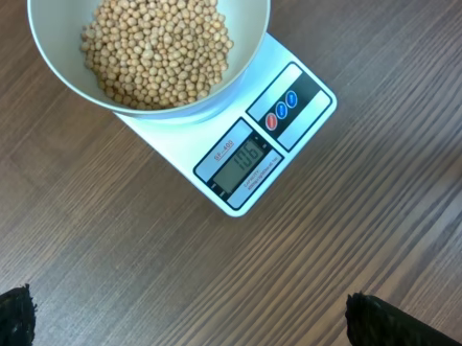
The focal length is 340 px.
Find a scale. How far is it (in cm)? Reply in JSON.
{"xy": [232, 150], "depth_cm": 30.6}
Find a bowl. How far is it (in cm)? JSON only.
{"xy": [60, 17], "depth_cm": 25.6}
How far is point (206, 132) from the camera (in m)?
0.304
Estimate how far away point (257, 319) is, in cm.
31.0
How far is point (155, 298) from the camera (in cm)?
31.1
